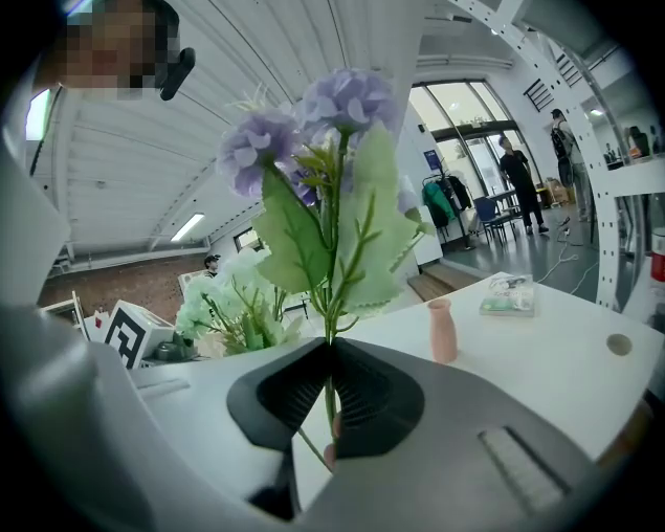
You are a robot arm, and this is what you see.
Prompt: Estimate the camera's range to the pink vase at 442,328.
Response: 0.264 meters or so.

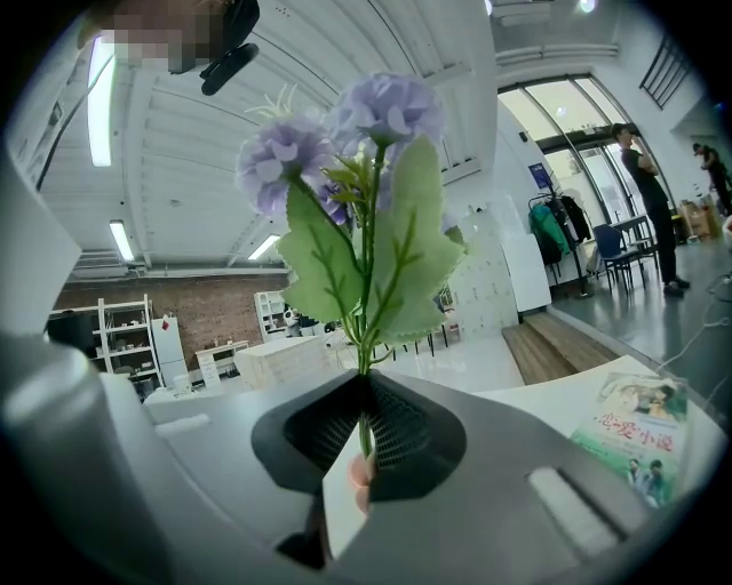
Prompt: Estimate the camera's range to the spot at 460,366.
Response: 1.756 meters or so.

